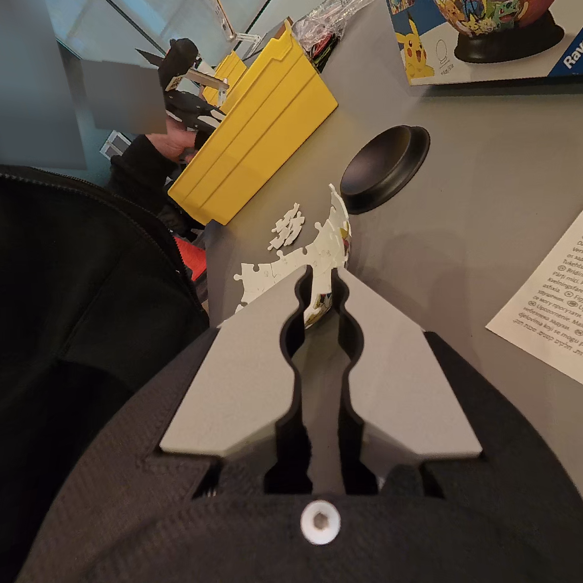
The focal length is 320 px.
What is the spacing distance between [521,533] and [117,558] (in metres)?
0.061

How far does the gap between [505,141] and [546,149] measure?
0.030 metres

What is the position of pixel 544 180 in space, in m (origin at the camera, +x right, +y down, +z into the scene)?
(0.130, -0.057, 0.155)

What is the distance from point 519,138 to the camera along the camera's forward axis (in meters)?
0.181

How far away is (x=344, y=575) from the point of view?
0.139 ft

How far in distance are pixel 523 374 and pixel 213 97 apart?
167.6 cm

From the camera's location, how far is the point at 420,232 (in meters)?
0.205

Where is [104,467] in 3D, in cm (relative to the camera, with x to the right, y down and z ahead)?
(-3.4, 3.3, 6.3)

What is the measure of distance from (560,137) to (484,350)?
0.408 feet

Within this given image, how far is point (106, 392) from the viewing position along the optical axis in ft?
0.808

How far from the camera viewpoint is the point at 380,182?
0.820 ft

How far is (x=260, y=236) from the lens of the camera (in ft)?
1.381

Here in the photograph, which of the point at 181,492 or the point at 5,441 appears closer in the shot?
the point at 181,492

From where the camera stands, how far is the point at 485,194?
17.9 cm

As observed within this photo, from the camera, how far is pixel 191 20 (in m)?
4.165

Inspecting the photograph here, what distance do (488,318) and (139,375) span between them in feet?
0.812

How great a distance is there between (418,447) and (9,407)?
0.240 metres

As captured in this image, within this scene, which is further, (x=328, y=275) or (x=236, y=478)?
(x=328, y=275)

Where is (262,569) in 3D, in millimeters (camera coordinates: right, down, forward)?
(-4, 38, 44)

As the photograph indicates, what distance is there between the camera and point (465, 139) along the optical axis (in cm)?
21.8
